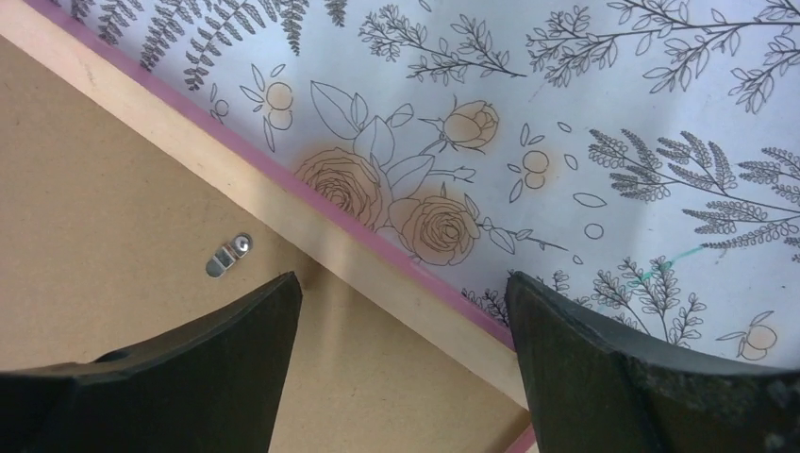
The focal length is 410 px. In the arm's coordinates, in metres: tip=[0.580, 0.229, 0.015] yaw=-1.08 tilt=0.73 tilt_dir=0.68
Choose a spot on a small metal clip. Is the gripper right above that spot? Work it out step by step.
Small metal clip: at (231, 252)
Where the gripper would land: (401, 281)
Offset right in the picture ≈ -0.072 m
Offset up in the picture ≈ 0.007 m
Picture right, in the arm's axes = (cos(yaw), sin(yaw)) = (cos(-1.08), sin(-1.08)) = (0.471, -0.882)
Picture up, in the arm's axes = (-sin(yaw), cos(yaw)) = (0.882, 0.471)
Move = offset right × picture right + offset up × picture up = -0.072 × (0.471, -0.882) + 0.007 × (0.882, 0.471) = (-0.028, 0.067) m
New position = tip + move = (0.580, 0.229) + (-0.028, 0.067) = (0.552, 0.296) m
Length of the move = √((-0.028)² + 0.067²) = 0.073 m
Lined up (within 0.02 m)? 0.073 ≥ 0.02, so no
